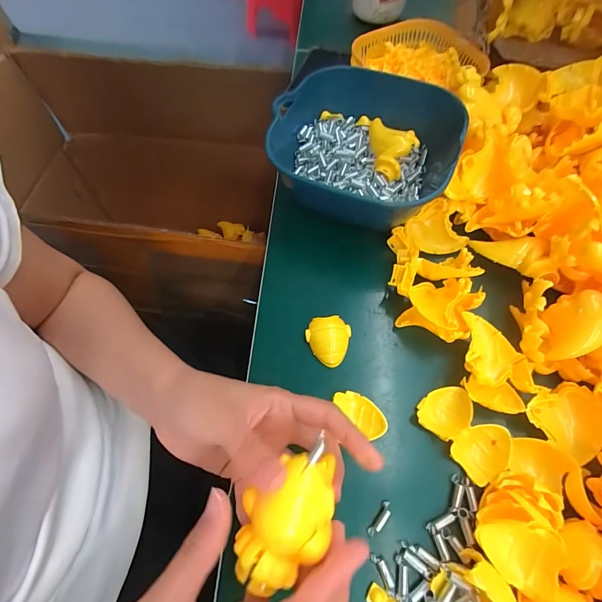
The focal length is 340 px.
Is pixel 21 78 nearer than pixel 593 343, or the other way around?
pixel 593 343

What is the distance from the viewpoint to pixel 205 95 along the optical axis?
0.627 metres

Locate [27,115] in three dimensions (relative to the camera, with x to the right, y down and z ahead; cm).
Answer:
(-52.4, -35.6, 65.5)

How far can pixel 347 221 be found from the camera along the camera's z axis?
1.150 feet

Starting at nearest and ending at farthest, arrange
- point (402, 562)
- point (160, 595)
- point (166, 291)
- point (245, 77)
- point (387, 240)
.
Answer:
point (160, 595) < point (402, 562) < point (387, 240) < point (166, 291) < point (245, 77)

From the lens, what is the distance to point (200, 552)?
169 millimetres

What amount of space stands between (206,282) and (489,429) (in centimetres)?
37.1

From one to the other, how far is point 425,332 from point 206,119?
24.39 inches

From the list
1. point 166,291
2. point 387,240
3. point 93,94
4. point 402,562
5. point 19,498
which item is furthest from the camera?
point 93,94

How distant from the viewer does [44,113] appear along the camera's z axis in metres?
0.667

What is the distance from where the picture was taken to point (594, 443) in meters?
0.251

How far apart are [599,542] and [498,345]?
0.454 ft

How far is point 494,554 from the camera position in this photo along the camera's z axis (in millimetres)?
218

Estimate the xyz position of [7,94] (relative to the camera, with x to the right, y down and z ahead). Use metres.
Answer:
(-0.531, -0.373, 0.618)

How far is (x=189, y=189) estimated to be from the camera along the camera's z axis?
0.847 metres

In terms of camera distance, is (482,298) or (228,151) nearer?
(482,298)

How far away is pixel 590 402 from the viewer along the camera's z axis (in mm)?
257

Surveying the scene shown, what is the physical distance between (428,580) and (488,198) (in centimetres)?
32.4

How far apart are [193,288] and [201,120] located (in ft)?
1.326

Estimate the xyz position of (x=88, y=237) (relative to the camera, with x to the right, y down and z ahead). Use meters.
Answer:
(-0.269, -0.081, 0.432)

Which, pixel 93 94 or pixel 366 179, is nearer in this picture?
pixel 366 179

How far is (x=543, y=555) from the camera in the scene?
206 mm

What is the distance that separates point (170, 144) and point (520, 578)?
867 mm
